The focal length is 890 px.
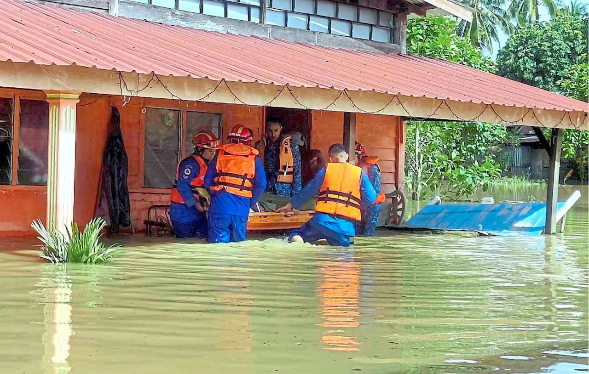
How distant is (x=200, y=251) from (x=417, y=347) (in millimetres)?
5569

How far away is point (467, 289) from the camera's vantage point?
28.0 ft

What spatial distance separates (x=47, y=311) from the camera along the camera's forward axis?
668 centimetres

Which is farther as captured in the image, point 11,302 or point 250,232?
point 250,232

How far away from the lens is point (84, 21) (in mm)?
12391

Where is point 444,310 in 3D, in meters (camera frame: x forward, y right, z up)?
(7.29, 1.24, -1.02)

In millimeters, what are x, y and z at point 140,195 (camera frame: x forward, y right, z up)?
(13555, -2362, -130)

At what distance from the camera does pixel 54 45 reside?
10.0 m

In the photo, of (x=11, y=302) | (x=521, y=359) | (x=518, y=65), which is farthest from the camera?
(x=518, y=65)

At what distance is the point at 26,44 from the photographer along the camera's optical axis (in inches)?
383

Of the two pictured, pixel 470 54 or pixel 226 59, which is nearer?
pixel 226 59

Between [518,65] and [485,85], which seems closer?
[485,85]

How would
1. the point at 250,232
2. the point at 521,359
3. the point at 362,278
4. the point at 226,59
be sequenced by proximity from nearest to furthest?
the point at 521,359 → the point at 362,278 → the point at 226,59 → the point at 250,232

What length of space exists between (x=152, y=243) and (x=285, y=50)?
13.2 ft

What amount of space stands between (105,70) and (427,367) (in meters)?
5.69

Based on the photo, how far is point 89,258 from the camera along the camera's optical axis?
9.37 metres

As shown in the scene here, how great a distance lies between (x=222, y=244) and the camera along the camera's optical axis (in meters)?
11.9

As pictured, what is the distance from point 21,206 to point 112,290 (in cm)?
507

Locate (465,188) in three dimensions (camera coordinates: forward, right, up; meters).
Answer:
(24.41, 4.71, -0.04)

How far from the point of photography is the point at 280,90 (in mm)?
11133

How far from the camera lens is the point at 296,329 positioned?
6.34 metres

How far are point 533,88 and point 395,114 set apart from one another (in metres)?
5.15

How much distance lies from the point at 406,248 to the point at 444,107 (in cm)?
220
